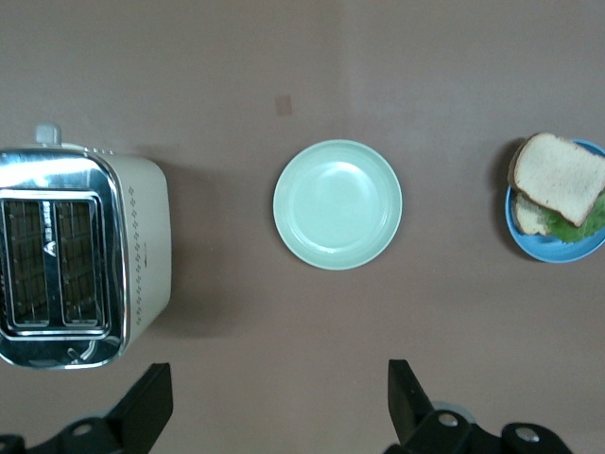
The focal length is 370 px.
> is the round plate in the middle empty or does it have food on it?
The plate in the middle is empty.
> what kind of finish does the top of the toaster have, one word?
Shiny
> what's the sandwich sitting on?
The sandwich is on a blue plate.
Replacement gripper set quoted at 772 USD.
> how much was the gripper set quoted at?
772 USD
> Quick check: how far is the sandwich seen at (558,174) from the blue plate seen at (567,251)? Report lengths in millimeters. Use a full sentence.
Measured point to point, the sandwich seen at (558,174) and the blue plate seen at (567,251) are 137 millimetres apart.
